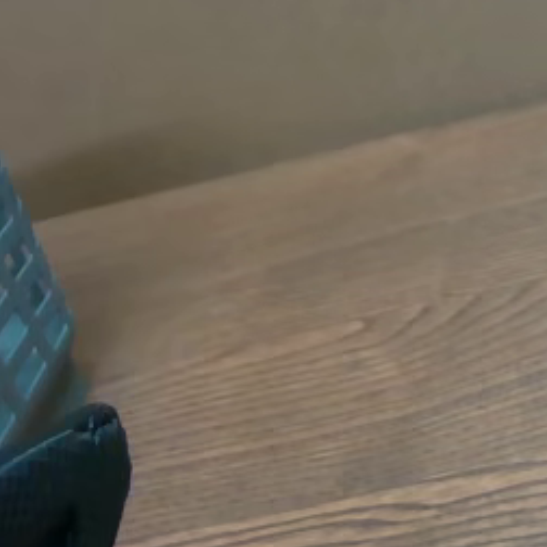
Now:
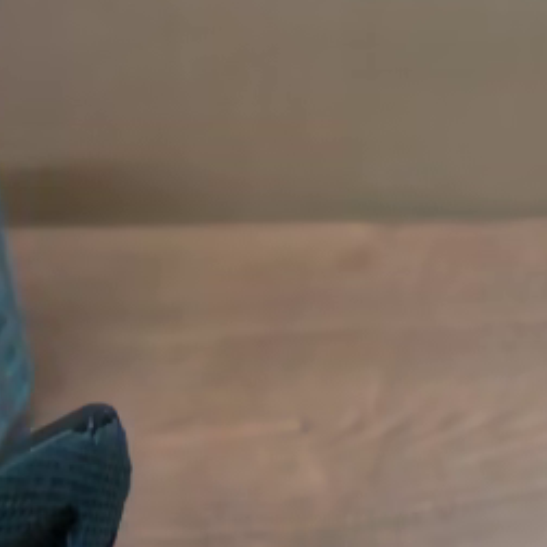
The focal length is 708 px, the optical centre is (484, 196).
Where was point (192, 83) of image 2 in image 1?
[199, 24]
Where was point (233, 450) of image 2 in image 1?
[294, 360]
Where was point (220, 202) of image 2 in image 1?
[258, 148]
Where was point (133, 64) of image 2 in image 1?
[137, 17]
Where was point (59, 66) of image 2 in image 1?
[67, 37]
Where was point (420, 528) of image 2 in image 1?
[506, 397]
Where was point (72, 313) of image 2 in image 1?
[124, 272]
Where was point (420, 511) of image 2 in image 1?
[503, 380]
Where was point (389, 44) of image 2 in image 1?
out of view
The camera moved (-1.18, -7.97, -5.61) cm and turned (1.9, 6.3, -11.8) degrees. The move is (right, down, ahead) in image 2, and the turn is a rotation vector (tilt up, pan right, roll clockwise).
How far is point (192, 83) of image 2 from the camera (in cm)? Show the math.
Same point in image 1: (199, 24)
Lens distortion: small
Corrected for the turn = (199, 24) rotated by (-1.9, -6.3, 11.8) degrees = (149, -24)
Disparity in y = -24 - 83 = -107 px
Pixels from centre = -24 - 196 = -220 px
Depth = (focal length · move down - pixels from centre · move ahead) / disparity = (708 · (-7.97) - (-220) · (-5.61)) / (-107) = (-5642.76 - 1234.2) / (-107) = -6876.96 / (-107) = 64.3 cm
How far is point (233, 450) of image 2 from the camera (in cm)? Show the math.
Same point in image 1: (294, 360)
Lens distortion: small
Corrected for the turn = (294, 360) rotated by (-1.9, -6.3, 11.8) degrees = (172, 339)
Disparity in y = 339 - 450 = -111 px
Pixels from centre = 339 - 196 = 143 px
Depth = (focal length · move down - pixels from centre · move ahead) / disparity = (708 · (-7.97) - 143 · (-5.61)) / (-111) = (-5642.76 - (-802.23)) / (-111) = -4840.53 / (-111) = 43.6 cm
